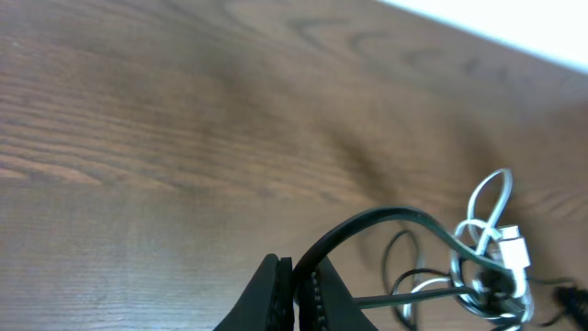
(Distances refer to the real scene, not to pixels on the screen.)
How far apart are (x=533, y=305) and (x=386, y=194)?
31.0 centimetres

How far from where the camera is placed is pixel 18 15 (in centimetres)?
30.5

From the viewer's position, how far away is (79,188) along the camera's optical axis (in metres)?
0.290

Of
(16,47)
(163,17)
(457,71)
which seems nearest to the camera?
(16,47)

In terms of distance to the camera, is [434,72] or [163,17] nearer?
[163,17]

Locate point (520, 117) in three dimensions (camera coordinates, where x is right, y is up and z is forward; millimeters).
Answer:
(422, 92, 556)

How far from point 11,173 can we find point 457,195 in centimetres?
54.7

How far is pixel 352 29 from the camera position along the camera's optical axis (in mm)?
457

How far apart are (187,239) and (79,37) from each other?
24.8 centimetres

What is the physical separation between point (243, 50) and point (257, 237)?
237mm

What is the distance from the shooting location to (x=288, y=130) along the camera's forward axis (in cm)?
38.2

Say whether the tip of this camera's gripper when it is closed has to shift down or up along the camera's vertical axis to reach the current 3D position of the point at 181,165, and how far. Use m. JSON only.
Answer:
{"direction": "up", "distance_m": 0.035}

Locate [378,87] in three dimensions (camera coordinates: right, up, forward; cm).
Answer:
(12.3, 11.8, 45.0)

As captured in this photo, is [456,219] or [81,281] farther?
[456,219]

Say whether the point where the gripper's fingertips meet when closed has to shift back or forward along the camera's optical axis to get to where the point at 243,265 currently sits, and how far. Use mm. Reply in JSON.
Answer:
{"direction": "forward", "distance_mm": 233}

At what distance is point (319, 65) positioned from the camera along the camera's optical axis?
42.1 centimetres

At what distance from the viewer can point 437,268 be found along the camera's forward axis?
0.416 m

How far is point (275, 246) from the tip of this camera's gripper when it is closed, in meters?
0.258

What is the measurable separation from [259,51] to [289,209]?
21.0cm

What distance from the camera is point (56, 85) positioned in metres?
0.302

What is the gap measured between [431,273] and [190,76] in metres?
0.407

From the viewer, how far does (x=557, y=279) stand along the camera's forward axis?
49.4 centimetres

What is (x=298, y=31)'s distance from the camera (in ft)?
1.381

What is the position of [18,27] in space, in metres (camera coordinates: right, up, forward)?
(-0.283, 0.141, 0.302)

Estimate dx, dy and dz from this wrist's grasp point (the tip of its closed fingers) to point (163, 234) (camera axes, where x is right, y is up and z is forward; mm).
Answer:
(-136, -37, 211)

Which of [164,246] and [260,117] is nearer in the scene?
[164,246]

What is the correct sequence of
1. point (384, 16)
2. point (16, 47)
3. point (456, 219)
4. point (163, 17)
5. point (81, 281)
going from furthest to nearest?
point (384, 16) > point (456, 219) > point (163, 17) > point (16, 47) > point (81, 281)
